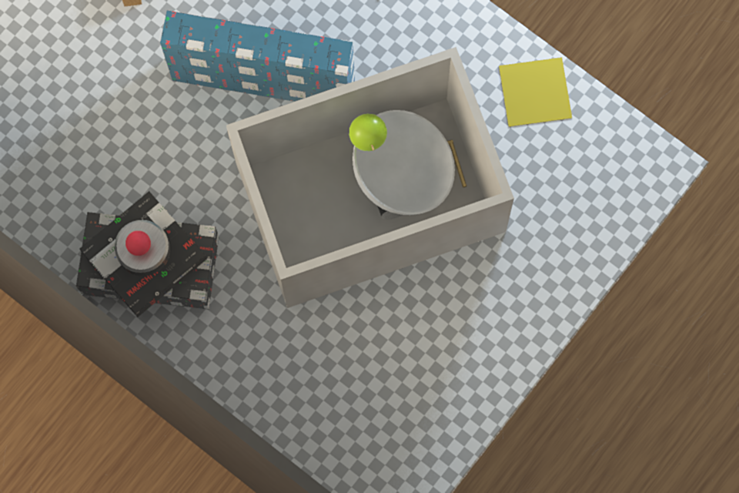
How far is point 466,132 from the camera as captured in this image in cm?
335.3

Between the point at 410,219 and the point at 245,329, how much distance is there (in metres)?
0.33

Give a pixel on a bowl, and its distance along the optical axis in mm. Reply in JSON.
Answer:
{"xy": [406, 166], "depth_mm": 3378}

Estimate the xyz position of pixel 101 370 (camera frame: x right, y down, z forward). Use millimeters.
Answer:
(-515, 238, 3988)

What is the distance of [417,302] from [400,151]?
247mm

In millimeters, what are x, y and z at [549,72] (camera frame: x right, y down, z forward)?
(300, -291, 3461)

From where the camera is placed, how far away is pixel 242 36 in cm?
327.2

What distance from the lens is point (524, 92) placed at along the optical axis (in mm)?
3453

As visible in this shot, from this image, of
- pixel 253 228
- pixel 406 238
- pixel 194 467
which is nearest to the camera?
pixel 406 238

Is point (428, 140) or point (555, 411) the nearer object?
point (428, 140)

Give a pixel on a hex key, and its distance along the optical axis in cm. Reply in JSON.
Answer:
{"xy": [457, 162], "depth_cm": 341.9}

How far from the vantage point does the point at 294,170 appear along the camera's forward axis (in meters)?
3.42

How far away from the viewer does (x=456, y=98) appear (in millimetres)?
3339

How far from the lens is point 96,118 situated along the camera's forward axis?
3.45 meters

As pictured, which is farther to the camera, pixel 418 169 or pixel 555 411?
pixel 555 411

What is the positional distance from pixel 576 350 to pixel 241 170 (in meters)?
1.00

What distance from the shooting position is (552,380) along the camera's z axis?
397.7 cm

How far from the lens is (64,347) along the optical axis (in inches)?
157.43

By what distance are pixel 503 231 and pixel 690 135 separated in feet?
2.73
